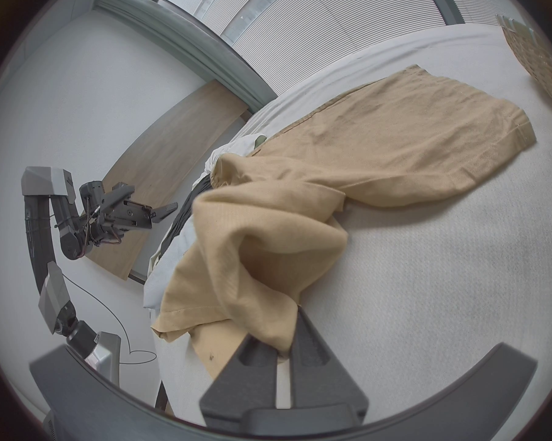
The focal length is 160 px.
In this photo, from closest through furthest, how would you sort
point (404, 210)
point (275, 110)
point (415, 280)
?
point (415, 280)
point (404, 210)
point (275, 110)

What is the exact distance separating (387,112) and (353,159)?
8.5 cm

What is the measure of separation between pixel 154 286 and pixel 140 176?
0.72m

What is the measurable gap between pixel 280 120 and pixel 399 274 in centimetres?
48.6

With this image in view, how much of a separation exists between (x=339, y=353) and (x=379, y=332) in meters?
0.03

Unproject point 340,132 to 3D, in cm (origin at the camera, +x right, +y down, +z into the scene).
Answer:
(8.0, -10.9, 17.3)

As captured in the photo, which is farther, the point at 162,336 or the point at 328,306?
the point at 162,336

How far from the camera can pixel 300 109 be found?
1.183ft

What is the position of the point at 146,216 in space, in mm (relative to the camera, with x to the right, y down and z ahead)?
(-265, -9, 272)

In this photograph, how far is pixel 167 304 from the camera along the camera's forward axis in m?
0.11

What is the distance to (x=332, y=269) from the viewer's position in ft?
0.33

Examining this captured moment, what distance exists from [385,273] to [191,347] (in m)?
0.22

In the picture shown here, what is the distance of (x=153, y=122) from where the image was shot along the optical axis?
30.03 inches

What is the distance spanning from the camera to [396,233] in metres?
0.08

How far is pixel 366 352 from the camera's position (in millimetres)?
59

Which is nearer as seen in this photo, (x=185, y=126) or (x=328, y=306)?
(x=328, y=306)

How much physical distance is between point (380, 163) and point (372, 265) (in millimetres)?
83

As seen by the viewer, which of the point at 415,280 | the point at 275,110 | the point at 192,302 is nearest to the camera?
the point at 415,280

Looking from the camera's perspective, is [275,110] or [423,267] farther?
[275,110]

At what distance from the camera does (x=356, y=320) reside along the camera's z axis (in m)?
0.07

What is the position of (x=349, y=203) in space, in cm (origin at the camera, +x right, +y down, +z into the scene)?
(5.8, -1.3, 11.7)

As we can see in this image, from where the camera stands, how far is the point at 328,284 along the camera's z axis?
0.319 feet

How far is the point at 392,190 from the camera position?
84 millimetres
